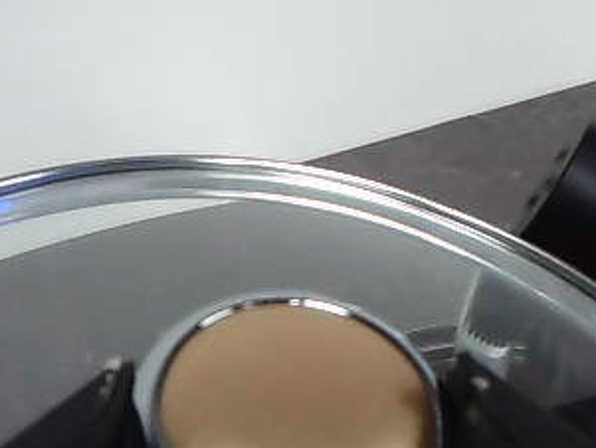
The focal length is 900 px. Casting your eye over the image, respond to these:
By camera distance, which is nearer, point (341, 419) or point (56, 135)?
point (341, 419)

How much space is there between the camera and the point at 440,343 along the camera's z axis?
182 millimetres

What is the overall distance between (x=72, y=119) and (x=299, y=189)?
68.9cm

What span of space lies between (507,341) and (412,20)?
792 millimetres

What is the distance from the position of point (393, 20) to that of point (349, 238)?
2.485 ft

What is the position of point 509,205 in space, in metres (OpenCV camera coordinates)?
(0.206, -0.018, 0.874)

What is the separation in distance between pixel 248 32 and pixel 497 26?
0.933ft

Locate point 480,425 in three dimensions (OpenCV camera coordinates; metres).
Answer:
(0.021, 0.024, 0.107)

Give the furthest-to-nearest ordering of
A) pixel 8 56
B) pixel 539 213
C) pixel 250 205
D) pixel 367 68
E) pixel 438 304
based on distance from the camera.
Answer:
pixel 367 68, pixel 8 56, pixel 539 213, pixel 250 205, pixel 438 304

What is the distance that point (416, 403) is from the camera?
0.382ft

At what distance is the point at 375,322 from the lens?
0.416 feet

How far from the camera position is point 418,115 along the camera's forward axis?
1.007 m

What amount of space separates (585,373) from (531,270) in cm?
3.1

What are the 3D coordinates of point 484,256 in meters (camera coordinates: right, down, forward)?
(0.043, 0.007, 0.207)

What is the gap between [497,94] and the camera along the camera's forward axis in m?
1.027

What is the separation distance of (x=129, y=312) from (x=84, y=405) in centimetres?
7.2

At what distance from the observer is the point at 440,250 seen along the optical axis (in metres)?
0.207

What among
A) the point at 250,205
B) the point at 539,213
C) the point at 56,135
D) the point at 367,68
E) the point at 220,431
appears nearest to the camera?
the point at 220,431

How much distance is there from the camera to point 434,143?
0.977m

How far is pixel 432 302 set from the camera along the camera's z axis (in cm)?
19.2

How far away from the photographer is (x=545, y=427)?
0.107m

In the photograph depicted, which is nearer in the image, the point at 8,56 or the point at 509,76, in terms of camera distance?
the point at 8,56

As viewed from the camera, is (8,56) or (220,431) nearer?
(220,431)
